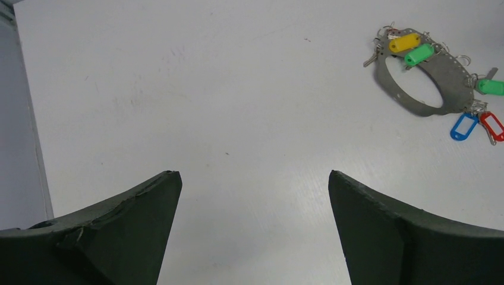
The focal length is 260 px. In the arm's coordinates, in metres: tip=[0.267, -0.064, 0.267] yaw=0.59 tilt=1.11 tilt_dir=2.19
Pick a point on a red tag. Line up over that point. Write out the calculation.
Red tag: pixel (488, 120)
Going straight down, the gripper lands at: (264, 195)
Error right in the picture ≈ 0.330 m
Error up in the picture ≈ 0.106 m
Picture right, in the arm's axes = (cos(yaw), sin(yaw)) = (cos(0.59), sin(0.59)) = (0.831, 0.556)
Picture up, in the arm's axes = (-sin(yaw), cos(yaw)) = (-0.556, 0.831)
Move = error right × picture right + error up × picture up = 0.330 × (0.831, 0.556) + 0.106 × (-0.556, 0.831) = (0.215, 0.272) m
New position = tip + move = (0.267, -0.064) + (0.215, 0.272) = (0.482, 0.208) m
Length of the move = √(0.215² + 0.272²) = 0.347 m
Already lined up (within 0.02 m)? 0.347 ≥ 0.02, so no
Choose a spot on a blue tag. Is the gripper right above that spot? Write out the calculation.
Blue tag: pixel (468, 121)
Going straight down, the gripper lands at: (264, 195)
Error right in the picture ≈ 0.301 m
Error up in the picture ≈ 0.105 m
Picture right, in the arm's axes = (cos(yaw), sin(yaw)) = (cos(0.59), sin(0.59)) = (0.831, 0.556)
Picture up, in the arm's axes = (-sin(yaw), cos(yaw)) = (-0.556, 0.831)
Move = error right × picture right + error up × picture up = 0.301 × (0.831, 0.556) + 0.105 × (-0.556, 0.831) = (0.192, 0.255) m
New position = tip + move = (0.267, -0.064) + (0.192, 0.255) = (0.459, 0.191) m
Length of the move = √(0.192² + 0.255²) = 0.319 m
Lined up (within 0.02 m)? 0.319 ≥ 0.02, so no
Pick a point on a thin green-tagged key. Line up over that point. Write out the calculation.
Thin green-tagged key: pixel (422, 53)
Going straight down, the gripper lands at: (264, 195)
Error right in the picture ≈ 0.247 m
Error up in the picture ≈ 0.215 m
Picture right, in the arm's axes = (cos(yaw), sin(yaw)) = (cos(0.59), sin(0.59)) = (0.831, 0.556)
Picture up, in the arm's axes = (-sin(yaw), cos(yaw)) = (-0.556, 0.831)
Move = error right × picture right + error up × picture up = 0.247 × (0.831, 0.556) + 0.215 × (-0.556, 0.831) = (0.086, 0.316) m
New position = tip + move = (0.267, -0.064) + (0.086, 0.316) = (0.353, 0.252) m
Length of the move = √(0.086² + 0.316²) = 0.327 m
Already lined up (within 0.02 m)? 0.327 ≥ 0.02, so no
